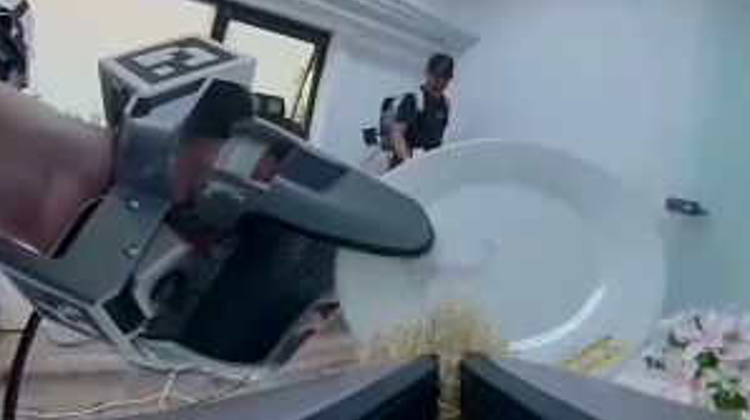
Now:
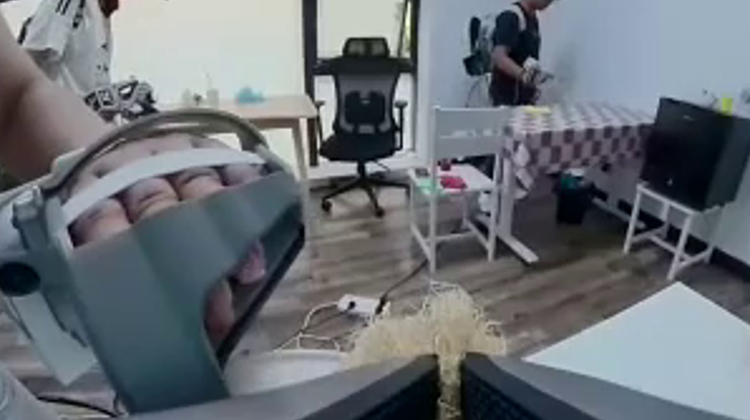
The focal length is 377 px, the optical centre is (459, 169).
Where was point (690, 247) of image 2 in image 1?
hidden
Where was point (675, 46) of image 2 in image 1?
[554, 141]
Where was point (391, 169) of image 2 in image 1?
hidden
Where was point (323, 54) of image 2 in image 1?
hidden
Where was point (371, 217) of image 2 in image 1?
hidden
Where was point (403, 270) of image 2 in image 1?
hidden
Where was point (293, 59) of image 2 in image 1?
hidden
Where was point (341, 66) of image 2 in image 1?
hidden
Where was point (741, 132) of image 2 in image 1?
hidden
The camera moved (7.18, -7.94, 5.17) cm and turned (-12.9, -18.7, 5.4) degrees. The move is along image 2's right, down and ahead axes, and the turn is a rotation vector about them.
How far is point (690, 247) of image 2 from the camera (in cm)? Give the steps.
In image 1: hidden, so can't triangulate
Estimated depth ≈ 215.2 cm
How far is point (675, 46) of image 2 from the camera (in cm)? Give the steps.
In image 1: (554, 141)
Lens distortion: too large to triangulate
Estimated depth ≈ 210.5 cm
